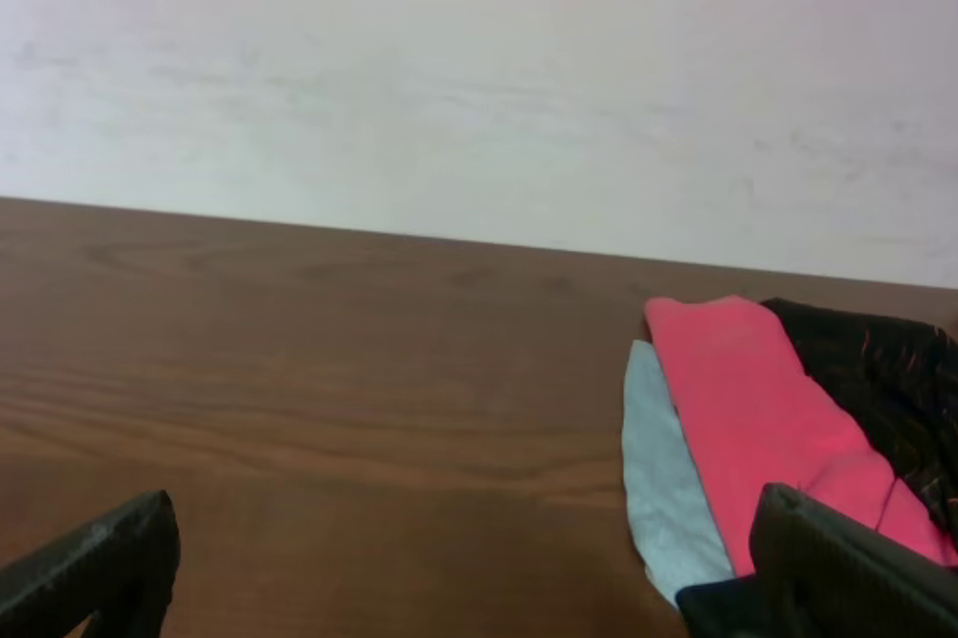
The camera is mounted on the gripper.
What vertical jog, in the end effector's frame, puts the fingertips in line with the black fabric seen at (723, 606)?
Down: 15.2 cm.
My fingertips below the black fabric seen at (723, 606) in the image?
Nope.
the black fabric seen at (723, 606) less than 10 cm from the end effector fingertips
Nope.
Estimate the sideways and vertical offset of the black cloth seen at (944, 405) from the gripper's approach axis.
Right: 31.1 cm, then down: 13.3 cm.
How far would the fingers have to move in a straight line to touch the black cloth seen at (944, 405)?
42.0 cm.
